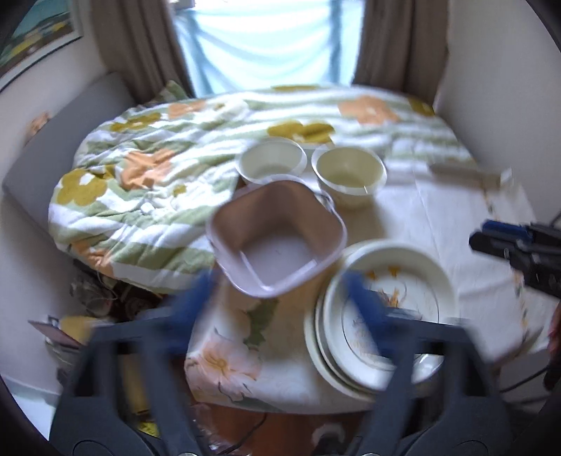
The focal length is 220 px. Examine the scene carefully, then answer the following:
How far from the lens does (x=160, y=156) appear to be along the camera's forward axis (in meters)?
0.801

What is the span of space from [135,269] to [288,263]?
1.865 ft

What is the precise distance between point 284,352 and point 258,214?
0.648 ft

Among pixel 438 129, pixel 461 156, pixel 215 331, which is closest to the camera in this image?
pixel 215 331

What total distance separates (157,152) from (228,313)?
0.825 m

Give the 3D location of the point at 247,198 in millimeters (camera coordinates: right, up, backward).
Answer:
(-46, 27, -303)

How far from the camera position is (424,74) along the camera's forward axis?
3.113 feet

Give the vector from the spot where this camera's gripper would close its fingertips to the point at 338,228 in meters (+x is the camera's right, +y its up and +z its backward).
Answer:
(0.077, 0.021, -0.144)

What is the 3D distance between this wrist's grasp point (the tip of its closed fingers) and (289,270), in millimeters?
177

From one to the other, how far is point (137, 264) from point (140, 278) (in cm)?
5.3

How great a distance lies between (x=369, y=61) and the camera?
3.245 feet

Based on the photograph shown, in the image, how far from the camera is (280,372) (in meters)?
0.223

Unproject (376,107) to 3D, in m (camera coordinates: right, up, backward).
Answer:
(0.481, 0.546, -0.910)

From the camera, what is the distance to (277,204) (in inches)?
12.94

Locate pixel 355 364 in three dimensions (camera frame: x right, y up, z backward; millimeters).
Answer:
(87, -170, -197)

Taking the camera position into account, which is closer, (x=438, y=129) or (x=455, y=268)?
(x=455, y=268)

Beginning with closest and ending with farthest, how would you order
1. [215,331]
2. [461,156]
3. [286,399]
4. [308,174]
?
[286,399]
[215,331]
[308,174]
[461,156]

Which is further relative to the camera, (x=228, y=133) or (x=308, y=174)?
(x=228, y=133)

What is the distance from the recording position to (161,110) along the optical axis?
3.407 feet

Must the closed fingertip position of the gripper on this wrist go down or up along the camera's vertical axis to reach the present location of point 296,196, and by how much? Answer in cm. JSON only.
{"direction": "up", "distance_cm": 6.5}

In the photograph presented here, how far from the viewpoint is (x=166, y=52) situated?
3.385 ft

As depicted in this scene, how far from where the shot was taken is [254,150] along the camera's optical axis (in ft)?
1.275

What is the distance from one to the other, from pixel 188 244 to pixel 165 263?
10.7 centimetres

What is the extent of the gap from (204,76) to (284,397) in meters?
1.773

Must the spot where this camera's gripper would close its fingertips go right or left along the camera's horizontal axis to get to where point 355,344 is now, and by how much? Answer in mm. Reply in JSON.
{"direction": "right", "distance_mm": 89}

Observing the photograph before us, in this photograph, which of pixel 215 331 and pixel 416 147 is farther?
pixel 416 147

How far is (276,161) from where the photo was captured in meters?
0.399
